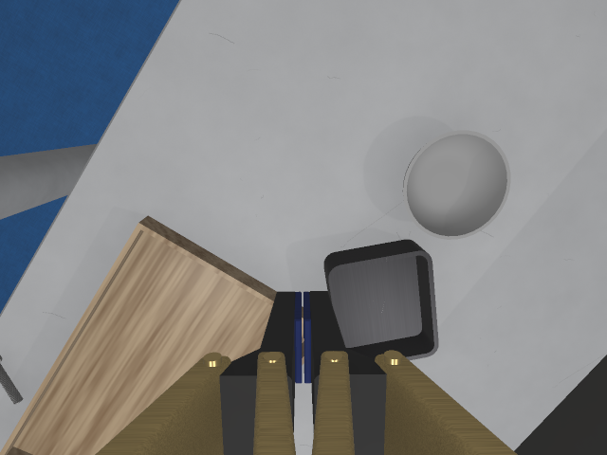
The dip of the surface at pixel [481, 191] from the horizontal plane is 42 degrees.
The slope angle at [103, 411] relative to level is 0 degrees.
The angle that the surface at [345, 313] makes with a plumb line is 90 degrees.
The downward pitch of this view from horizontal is 74 degrees.
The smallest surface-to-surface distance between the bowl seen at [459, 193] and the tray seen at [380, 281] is 1.3 cm.
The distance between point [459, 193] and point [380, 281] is 10.5 cm.
